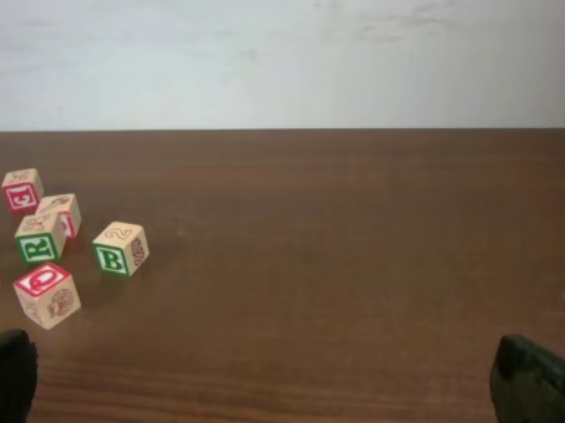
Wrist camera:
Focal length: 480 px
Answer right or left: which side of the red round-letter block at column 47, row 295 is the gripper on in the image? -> Right
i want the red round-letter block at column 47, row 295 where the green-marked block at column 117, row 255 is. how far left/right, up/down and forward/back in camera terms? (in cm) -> 3.4 centimetres to the right, then 2.0 centimetres up, then 4.5 centimetres forward
